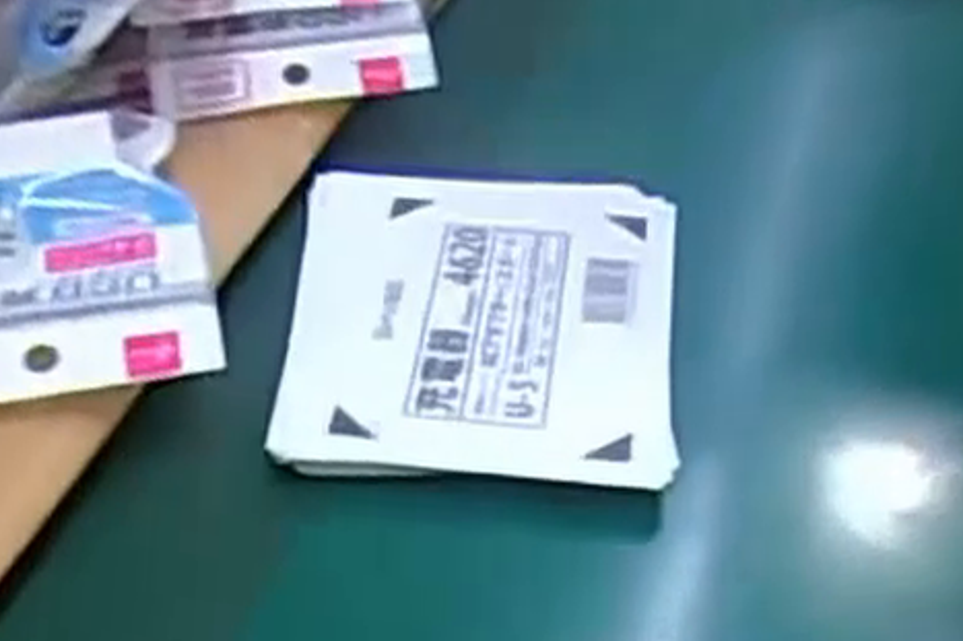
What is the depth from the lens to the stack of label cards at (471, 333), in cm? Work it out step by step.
Opposite edges: (288, 331), (672, 331)
True size parallel to the image plane ~ 11.7 cm
Apparent size = 672 - 288 = 384 px
Focal length ~ 1630 px
Depth = focal length * true size / apparent size = 1630 * 11.7 / 384 = 49.7 cm
